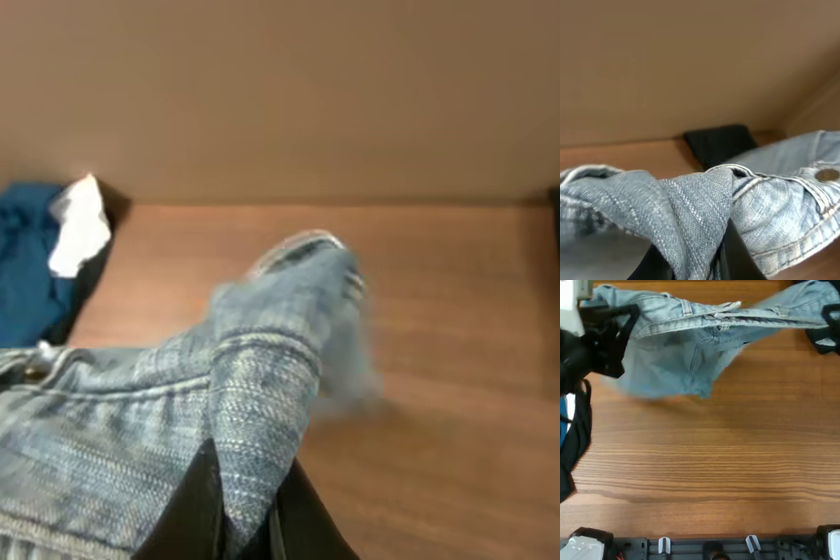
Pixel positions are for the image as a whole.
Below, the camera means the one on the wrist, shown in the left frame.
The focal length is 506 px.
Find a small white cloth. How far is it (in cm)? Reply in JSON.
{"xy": [81, 218], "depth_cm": 82.9}
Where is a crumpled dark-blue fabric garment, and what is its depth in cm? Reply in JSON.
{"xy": [3, 272], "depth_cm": 83.5}
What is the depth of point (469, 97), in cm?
47.5
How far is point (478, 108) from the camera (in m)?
0.48
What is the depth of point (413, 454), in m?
0.49
